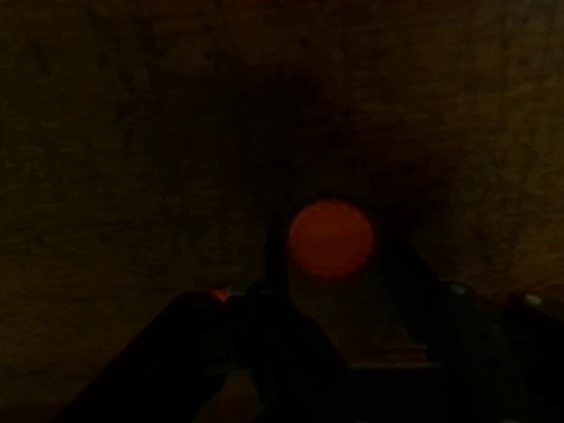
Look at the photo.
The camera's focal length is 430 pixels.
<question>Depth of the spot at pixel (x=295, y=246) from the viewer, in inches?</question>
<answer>6.4</answer>
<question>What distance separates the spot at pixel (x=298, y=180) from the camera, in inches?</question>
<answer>6.1</answer>
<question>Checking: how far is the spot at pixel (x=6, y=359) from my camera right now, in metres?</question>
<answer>0.214</answer>
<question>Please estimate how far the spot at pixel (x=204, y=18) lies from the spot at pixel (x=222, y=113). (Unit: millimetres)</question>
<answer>30</answer>
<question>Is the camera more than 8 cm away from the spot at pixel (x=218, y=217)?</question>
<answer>yes</answer>
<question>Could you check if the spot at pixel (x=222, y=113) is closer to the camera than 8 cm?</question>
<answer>no</answer>
